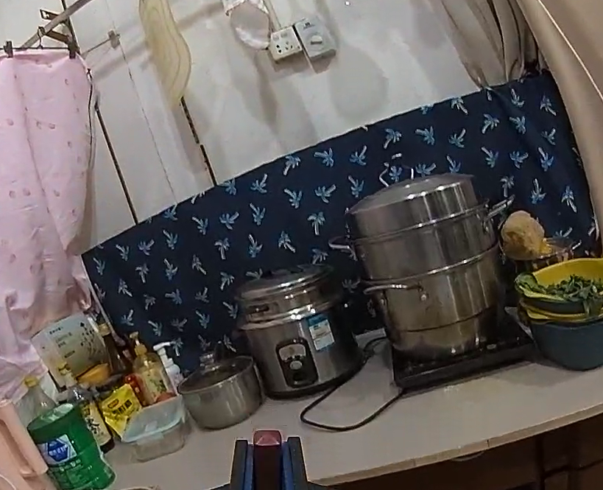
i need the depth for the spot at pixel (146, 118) 133.7 cm.
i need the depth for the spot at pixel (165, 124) 133.0 cm.
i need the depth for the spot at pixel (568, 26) 87.5 cm.
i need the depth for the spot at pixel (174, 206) 125.0 cm.
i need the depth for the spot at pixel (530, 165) 103.0 cm.
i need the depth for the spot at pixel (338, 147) 115.5 cm.
